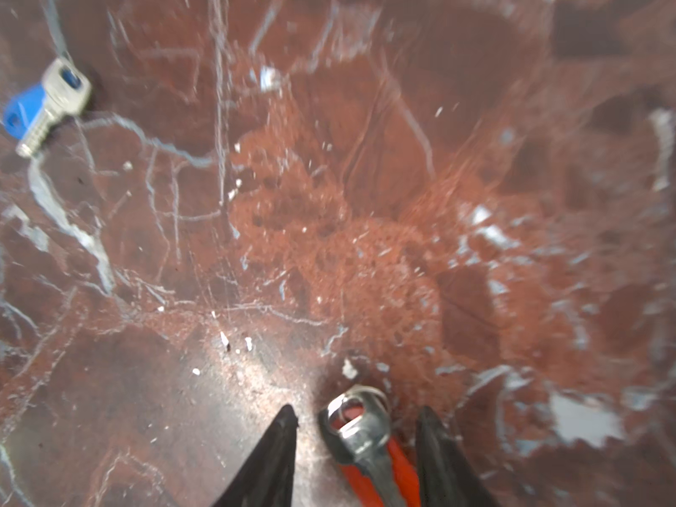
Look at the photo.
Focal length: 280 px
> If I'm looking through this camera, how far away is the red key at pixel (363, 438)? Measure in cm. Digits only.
9.8
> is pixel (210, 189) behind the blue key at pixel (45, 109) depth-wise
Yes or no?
no
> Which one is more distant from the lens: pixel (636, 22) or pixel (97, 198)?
pixel (97, 198)
